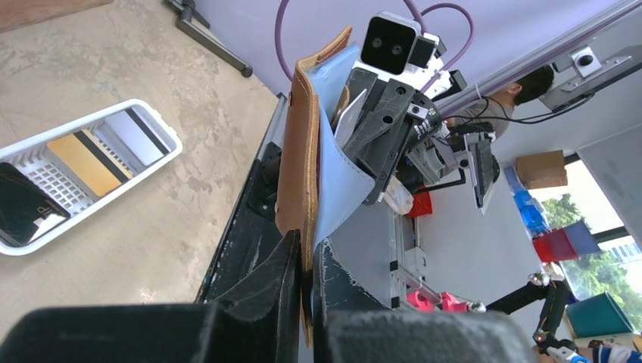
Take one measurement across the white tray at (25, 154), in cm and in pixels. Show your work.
Real span ≈ 11.2 cm
Edges: (47, 131), (99, 209)
Span in the image = √((99 - 47)² + (209 - 131)²) = 94 px
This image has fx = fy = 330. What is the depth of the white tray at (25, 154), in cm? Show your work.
Distance = focal length × real span / span in the image = 330 × 11.2 / 94 = 39.3 cm
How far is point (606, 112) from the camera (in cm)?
250.3
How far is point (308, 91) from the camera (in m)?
0.123
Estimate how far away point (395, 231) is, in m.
1.077
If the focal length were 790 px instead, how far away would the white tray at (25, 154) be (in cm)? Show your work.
Distance = focal length × real span / span in the image = 790 × 11.2 / 94 = 94.1 cm
